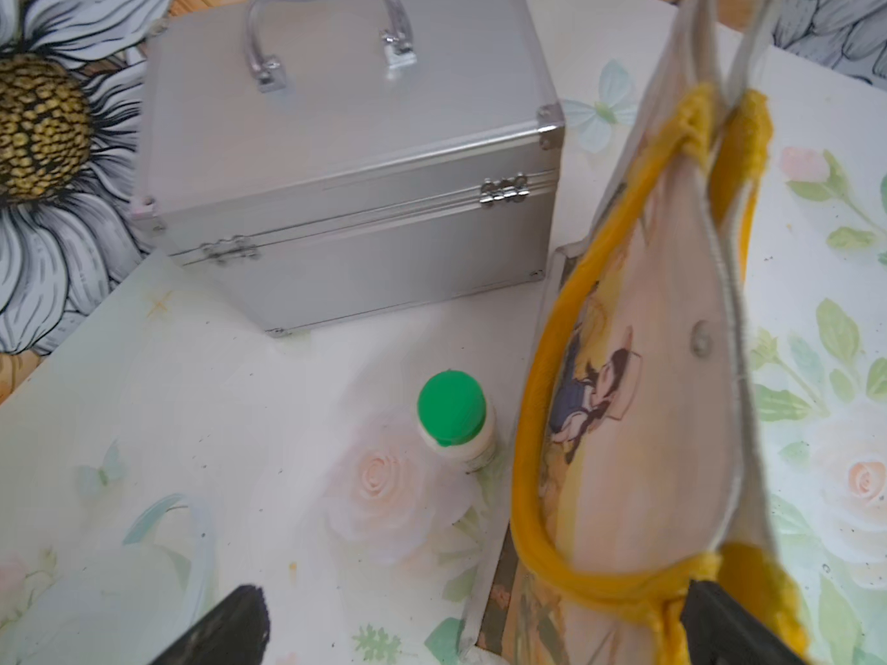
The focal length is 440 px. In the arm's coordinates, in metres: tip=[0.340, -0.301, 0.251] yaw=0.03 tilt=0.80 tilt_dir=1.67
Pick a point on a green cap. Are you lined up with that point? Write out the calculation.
Green cap: at (451, 409)
Going straight down, the gripper lands at: (502, 552)
Gap right in the image ≈ -0.027 m
Gap up in the image ≈ 0.077 m
Image right, in the arm's axes = (cos(yaw), sin(yaw)) = (cos(0.03), sin(0.03)) = (1.000, 0.030)
Image up, in the arm's axes = (-sin(yaw), cos(yaw)) = (-0.030, 1.000)
Move = gap right × image right + gap up × image up = -0.027 × (1.000, 0.030) + 0.077 × (-0.030, 1.000) = (-0.029, 0.076) m
New position = tip + move = (0.340, -0.301) + (-0.029, 0.076) = (0.311, -0.225) m
Distance to move = √((-0.029)² + 0.076²) = 0.081 m
Lined up (within 0.02 m)? 0.081 ≥ 0.02, so no
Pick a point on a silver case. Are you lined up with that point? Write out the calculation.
Silver case: at (309, 194)
Going straight down, the gripper lands at: (502, 552)
Gap right in the image ≈ -0.106 m
Gap up in the image ≈ 0.188 m
Image right, in the arm's axes = (cos(yaw), sin(yaw)) = (cos(0.03), sin(0.03)) = (1.000, 0.030)
Image up, in the arm's axes = (-sin(yaw), cos(yaw)) = (-0.030, 1.000)
Move = gap right × image right + gap up × image up = -0.106 × (1.000, 0.030) + 0.188 × (-0.030, 1.000) = (-0.112, 0.185) m
New position = tip + move = (0.340, -0.301) + (-0.112, 0.185) = (0.228, -0.116) m
Distance to move = √((-0.112)² + 0.185²) = 0.216 m
Lined up (within 0.02 m)? 0.216 ≥ 0.02, so no
